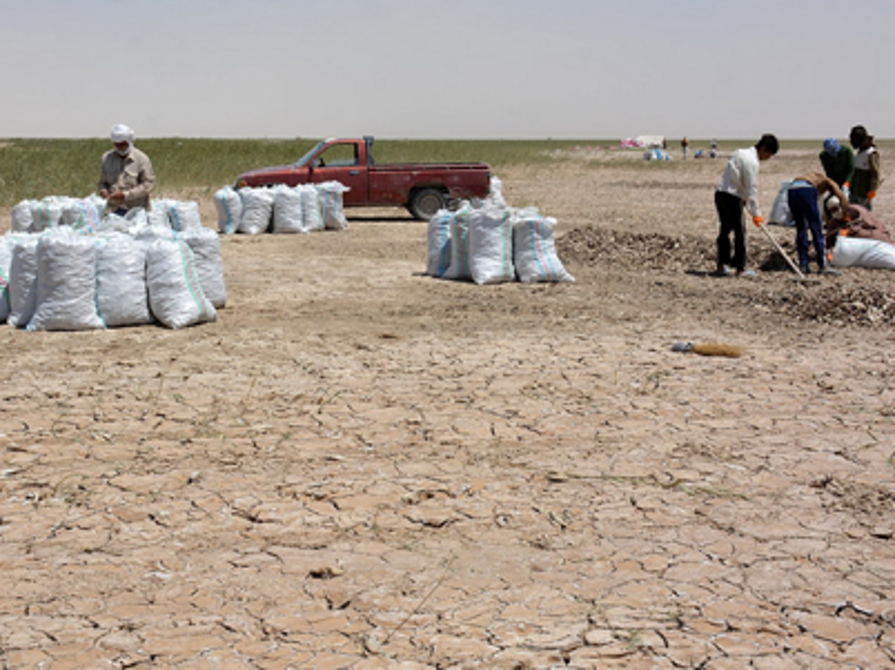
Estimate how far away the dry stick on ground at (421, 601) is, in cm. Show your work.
Opposite edges: (455, 556), (382, 647)
Real size ≈ 41.3 cm
Size in pixels = √((455 − 382)² + (647 − 556)²) = 117 px
Focal length ≈ 1010 px
Depth = focal length × real size / size in pixels = 1010 × 41.3 / 117 = 356.5 cm
